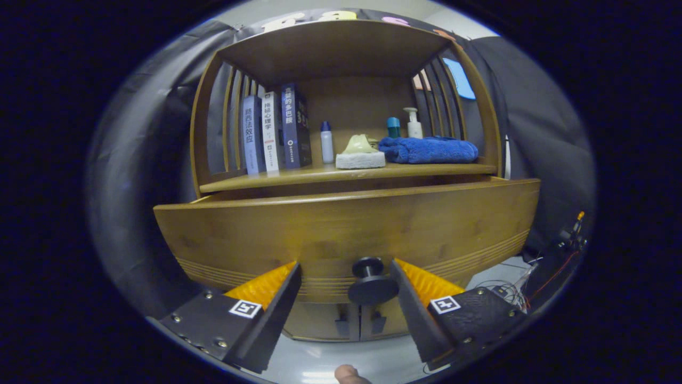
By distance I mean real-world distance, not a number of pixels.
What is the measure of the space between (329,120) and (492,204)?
537mm

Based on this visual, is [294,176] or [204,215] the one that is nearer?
[204,215]

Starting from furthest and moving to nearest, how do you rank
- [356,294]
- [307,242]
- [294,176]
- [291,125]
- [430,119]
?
[430,119], [291,125], [294,176], [307,242], [356,294]

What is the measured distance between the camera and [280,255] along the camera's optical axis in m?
0.149

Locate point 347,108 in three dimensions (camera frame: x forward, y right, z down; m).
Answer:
(0.517, 0.008, -0.353)

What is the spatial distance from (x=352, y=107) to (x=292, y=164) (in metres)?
0.322

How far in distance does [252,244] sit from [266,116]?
1.258ft

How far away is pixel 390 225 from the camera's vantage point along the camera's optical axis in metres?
0.143

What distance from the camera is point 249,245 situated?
146 mm

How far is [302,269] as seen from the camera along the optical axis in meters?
0.153

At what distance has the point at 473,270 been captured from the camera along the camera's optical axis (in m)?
0.165

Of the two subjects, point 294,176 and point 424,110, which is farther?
point 424,110

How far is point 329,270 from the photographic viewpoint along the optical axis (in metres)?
0.153

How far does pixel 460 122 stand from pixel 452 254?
1.126ft

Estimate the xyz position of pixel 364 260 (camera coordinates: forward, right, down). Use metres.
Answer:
(0.147, 0.017, 0.063)

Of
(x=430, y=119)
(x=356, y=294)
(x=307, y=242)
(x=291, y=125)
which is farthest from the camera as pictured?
(x=430, y=119)

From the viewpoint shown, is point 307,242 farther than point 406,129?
No

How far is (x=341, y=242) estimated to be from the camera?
0.146 metres

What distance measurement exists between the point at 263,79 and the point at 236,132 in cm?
28.6

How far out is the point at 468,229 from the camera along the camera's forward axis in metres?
0.149

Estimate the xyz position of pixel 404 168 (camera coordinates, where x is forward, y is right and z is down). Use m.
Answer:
(0.229, 0.082, -0.048)

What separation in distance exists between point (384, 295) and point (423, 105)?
2.065ft

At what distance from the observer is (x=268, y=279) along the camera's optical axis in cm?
11.0
